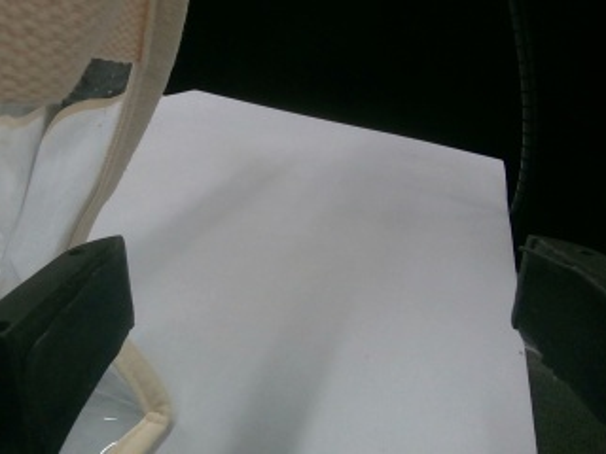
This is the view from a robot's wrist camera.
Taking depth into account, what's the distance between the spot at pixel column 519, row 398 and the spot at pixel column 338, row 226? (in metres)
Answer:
roughly 0.170 m
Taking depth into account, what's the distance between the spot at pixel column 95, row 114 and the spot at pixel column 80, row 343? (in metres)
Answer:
roughly 0.072 m
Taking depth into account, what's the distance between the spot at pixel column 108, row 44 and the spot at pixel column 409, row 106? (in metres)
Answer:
roughly 0.549 m
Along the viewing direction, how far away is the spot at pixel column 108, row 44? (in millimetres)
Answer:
roughly 98 mm
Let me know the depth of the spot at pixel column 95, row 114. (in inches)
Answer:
roughly 4.4 in
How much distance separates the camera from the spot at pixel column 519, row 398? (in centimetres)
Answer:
roughly 20.2 cm
